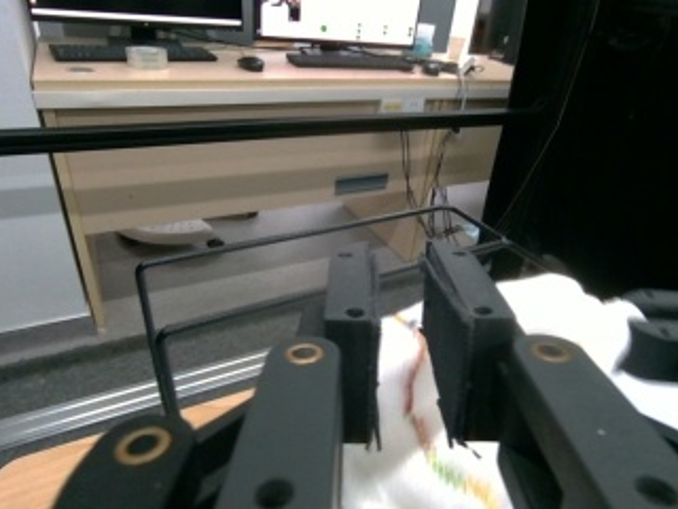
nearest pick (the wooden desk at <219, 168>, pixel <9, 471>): Pixel <9, 471>.
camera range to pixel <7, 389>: 1.22 metres.
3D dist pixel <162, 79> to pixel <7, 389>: 0.91 metres.
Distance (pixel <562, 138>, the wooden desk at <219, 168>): 1.07 metres.
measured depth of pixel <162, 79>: 1.18 metres.
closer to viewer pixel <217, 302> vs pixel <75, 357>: Pixel <75, 357>.
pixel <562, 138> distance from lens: 1.42 metres.
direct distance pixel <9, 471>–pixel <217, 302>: 1.19 metres.
